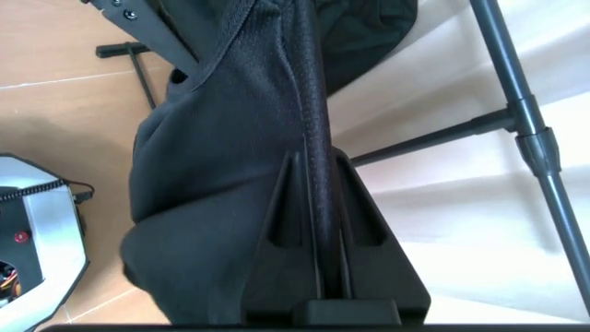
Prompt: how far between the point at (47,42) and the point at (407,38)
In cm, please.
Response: about 120.5 centimeters

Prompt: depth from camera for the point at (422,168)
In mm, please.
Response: about 669 millimeters

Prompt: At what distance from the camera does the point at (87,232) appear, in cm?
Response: about 102.4 centimeters

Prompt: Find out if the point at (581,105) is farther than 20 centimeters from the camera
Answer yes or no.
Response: yes

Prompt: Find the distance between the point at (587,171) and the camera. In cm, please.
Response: about 42.2 centimeters

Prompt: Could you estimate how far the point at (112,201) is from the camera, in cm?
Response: about 108.0 centimeters

